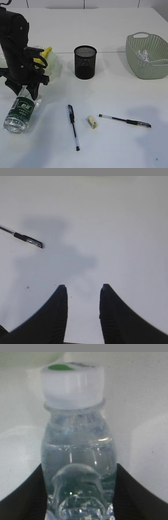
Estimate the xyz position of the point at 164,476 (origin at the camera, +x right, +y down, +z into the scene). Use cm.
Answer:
(7.8, 4.0, 17.4)

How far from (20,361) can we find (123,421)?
3.88 inches

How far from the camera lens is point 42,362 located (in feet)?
0.44

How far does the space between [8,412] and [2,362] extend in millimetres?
41

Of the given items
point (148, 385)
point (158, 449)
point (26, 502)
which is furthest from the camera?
point (158, 449)

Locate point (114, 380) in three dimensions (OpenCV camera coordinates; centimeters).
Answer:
(2.5, -4.5, 14.0)

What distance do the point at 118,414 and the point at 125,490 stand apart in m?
0.08

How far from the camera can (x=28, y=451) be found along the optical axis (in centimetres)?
16.3

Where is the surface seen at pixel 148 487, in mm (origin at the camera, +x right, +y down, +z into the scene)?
(64, 52, 178)

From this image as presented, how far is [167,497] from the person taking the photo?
0.598 feet

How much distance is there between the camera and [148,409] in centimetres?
14.9

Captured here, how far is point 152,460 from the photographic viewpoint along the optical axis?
16.7 cm

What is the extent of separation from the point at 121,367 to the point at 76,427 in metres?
0.06

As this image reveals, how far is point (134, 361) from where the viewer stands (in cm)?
13.5

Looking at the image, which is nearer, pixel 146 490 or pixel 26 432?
pixel 146 490

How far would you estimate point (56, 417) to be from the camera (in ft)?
0.41

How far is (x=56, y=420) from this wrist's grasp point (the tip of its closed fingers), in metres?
0.04

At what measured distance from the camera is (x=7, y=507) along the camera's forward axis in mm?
70

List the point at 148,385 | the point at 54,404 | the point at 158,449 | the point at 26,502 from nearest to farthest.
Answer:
the point at 26,502, the point at 54,404, the point at 148,385, the point at 158,449

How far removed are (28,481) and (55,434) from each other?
44mm

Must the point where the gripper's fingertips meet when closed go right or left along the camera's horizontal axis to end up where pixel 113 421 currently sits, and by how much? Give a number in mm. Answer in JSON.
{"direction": "right", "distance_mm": 29}

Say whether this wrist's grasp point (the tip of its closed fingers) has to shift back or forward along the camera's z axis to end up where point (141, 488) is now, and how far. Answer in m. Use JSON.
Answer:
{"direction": "back", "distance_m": 0.035}

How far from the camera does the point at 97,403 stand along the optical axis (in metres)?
0.12

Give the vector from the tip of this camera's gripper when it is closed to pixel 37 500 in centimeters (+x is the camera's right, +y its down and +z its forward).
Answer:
(-2.1, 0.5, -3.2)

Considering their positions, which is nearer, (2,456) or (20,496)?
(20,496)

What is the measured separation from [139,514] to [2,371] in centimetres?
13.8
